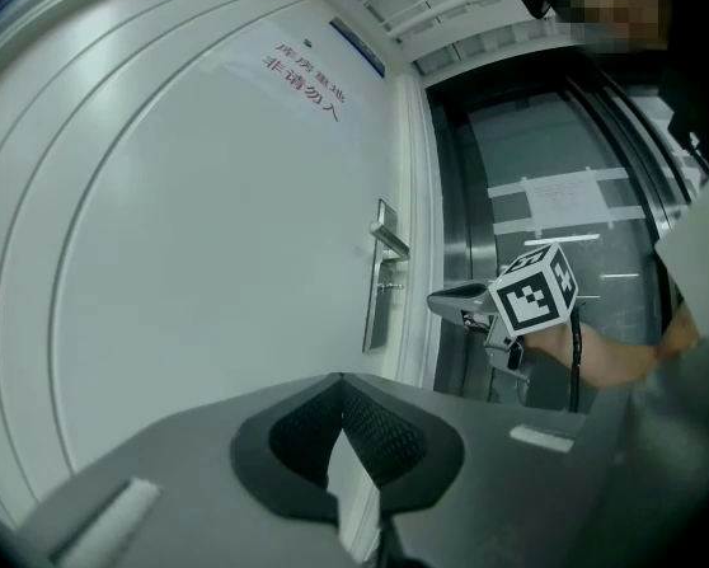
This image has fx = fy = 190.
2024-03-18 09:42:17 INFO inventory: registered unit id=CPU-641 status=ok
> How far do you reckon the lock plate at (380,296) is from the spot at (353,278), in cm? Digits only.
7.5
> What's the as-the-crow-flies distance from the spot at (393,205) to the spot at (278,221), in cm? Digits only.
31.7
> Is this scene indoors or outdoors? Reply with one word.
Indoors
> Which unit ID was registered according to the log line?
The registered unit ID is CPU-641.
> How far apart are the spot at (428,272) and the spot at (478,306) in real space, point to point, in cm? Digits only.
26.3
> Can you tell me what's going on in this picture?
A gripper is in front of a white door with red Chinese writing on it, while a person's arm is beside a second gripper-like device carrying a cube with black-and-white markers.
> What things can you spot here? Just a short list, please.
White door, metal handle, lock plate, red-lettered sign, marker cube, gripper, person's arm, taped paper
> How far is the spot at (393,205) from where the picture was taken, in cm? Digits only.
45.5
